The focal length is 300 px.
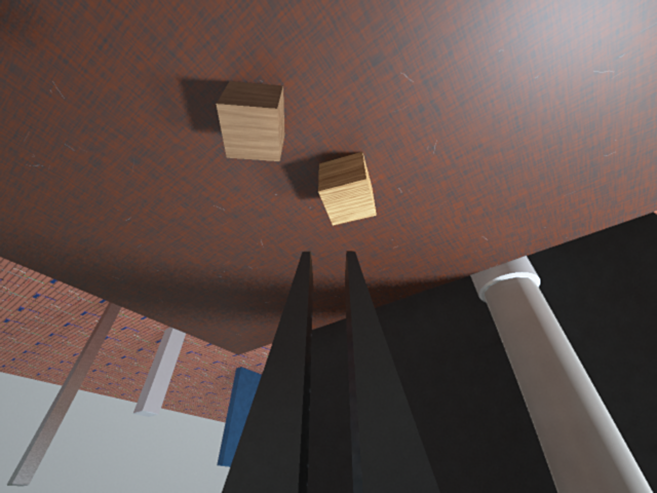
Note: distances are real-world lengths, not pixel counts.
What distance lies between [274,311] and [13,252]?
397 millimetres

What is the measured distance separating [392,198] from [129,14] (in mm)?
292

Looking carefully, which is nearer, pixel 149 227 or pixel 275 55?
pixel 275 55

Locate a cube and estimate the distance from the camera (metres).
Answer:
(252, 120), 0.241 metres

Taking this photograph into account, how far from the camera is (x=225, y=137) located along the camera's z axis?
0.25 meters

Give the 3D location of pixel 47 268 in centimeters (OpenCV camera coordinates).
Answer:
(-43.7, 3.4, 46.3)

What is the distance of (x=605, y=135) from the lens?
302mm

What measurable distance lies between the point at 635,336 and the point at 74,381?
7.463 ft

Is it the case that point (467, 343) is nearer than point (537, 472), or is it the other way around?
point (537, 472)

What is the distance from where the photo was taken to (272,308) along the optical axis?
0.56 m

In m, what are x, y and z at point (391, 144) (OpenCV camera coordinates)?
(0.065, -0.106, 0.308)

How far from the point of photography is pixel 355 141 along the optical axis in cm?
30.6

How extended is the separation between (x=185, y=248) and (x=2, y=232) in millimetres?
238

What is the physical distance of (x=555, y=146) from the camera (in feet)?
1.02

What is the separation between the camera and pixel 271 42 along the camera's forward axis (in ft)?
0.79

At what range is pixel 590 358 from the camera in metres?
0.43

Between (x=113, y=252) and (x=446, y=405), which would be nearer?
(x=113, y=252)

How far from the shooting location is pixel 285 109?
0.923 ft
